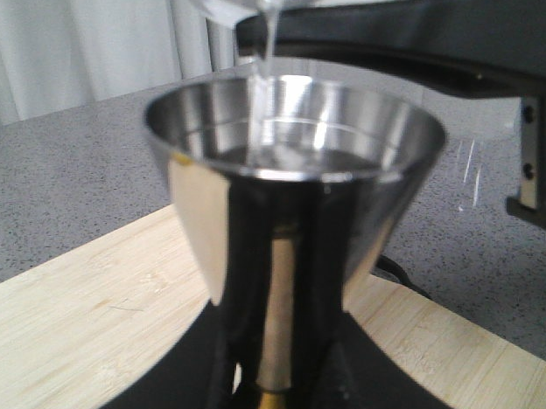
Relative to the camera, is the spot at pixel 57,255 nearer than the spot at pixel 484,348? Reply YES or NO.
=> NO
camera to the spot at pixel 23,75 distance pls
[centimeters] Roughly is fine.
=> 52 cm
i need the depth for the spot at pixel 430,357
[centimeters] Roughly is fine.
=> 22 cm
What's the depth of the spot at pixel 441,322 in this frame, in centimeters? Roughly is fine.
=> 24 cm
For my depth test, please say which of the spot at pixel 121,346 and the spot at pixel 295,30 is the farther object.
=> the spot at pixel 121,346
